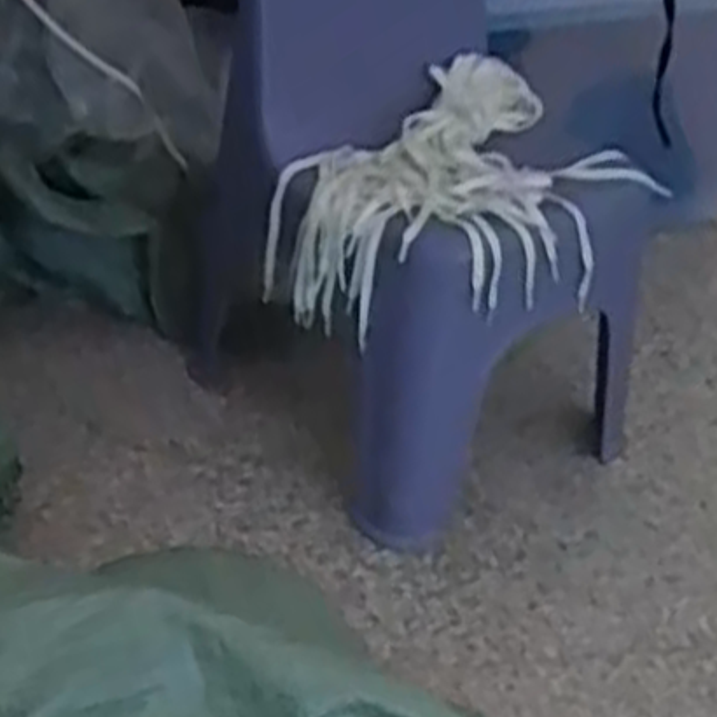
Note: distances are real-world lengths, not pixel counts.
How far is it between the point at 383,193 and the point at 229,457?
339 millimetres

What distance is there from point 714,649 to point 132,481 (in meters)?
0.58

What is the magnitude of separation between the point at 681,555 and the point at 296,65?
2.015 feet

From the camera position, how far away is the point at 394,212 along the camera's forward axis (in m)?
1.20

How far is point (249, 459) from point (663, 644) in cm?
45.1

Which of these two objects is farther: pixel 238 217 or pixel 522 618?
pixel 238 217

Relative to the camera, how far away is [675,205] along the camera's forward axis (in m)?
1.79

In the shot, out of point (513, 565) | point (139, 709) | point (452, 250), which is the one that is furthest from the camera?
point (513, 565)

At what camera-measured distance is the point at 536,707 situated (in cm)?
115.3

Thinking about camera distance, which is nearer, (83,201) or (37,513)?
(37,513)

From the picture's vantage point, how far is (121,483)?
1315 mm

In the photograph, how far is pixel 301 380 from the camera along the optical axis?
1.43 m

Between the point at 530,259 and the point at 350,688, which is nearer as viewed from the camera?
the point at 350,688

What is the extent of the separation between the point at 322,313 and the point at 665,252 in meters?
0.67

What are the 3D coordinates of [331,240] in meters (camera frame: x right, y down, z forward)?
(-0.025, -0.106, 1.189)

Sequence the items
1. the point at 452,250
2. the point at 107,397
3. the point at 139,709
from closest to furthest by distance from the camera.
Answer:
1. the point at 139,709
2. the point at 452,250
3. the point at 107,397

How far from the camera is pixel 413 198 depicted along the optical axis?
48.12 inches

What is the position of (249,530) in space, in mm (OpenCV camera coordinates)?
(-109, 172, 1298)

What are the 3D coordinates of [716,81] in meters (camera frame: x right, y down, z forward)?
(0.443, -0.344, 1.701)

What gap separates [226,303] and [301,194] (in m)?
0.20

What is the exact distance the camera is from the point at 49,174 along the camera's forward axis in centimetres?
157.9

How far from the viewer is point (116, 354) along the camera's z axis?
147.0cm

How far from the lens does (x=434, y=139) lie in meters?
1.28
